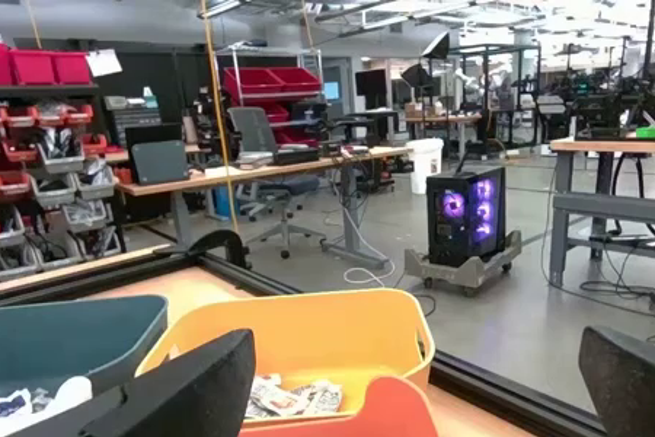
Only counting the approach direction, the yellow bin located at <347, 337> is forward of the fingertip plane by 30 centimeters.
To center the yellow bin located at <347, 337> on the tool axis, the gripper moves 3 centimeters left and 16 centimeters down.
